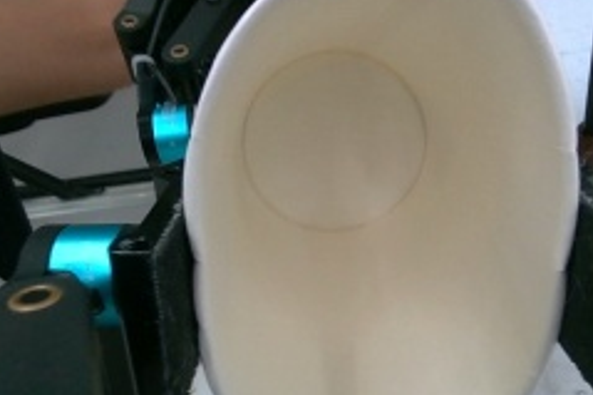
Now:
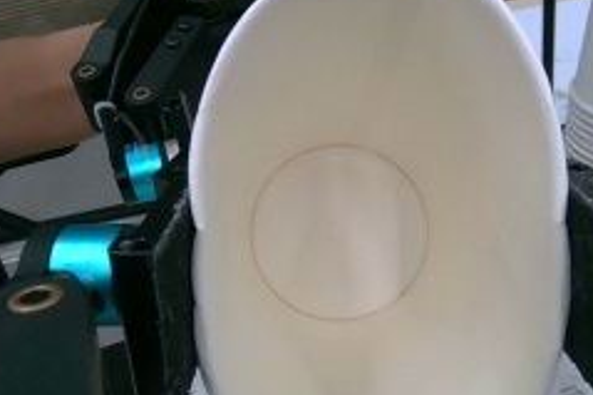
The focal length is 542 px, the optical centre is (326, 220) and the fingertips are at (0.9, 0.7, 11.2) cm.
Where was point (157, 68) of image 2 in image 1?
[196, 24]
